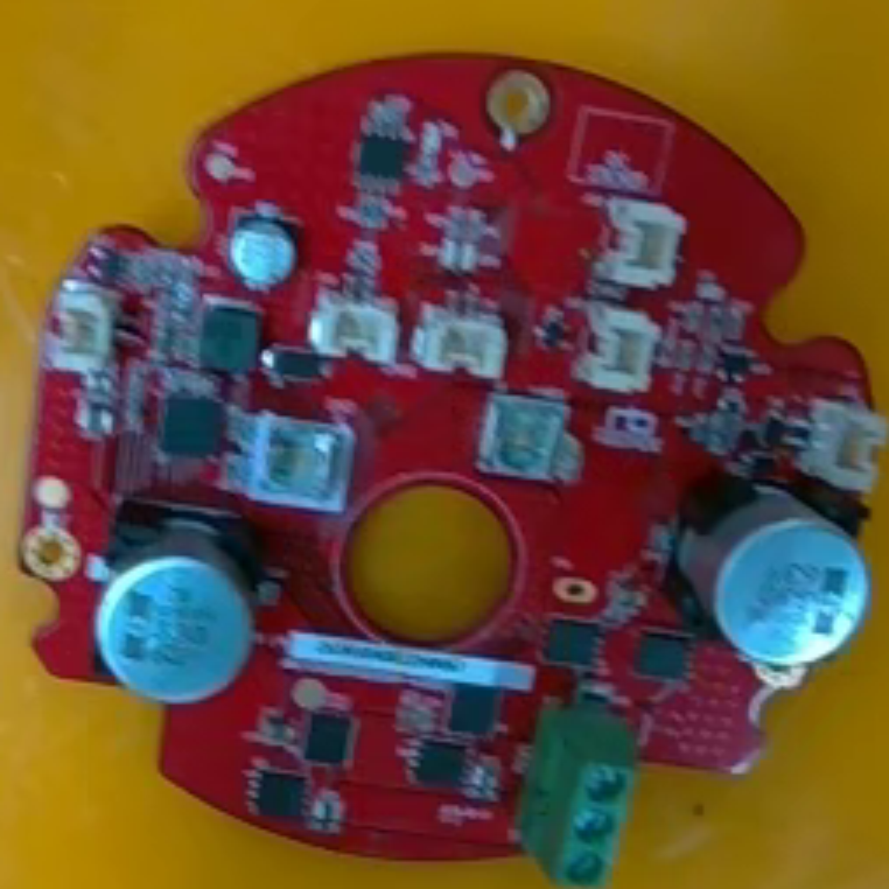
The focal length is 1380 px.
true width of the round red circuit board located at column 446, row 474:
9cm
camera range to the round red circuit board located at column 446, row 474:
15cm
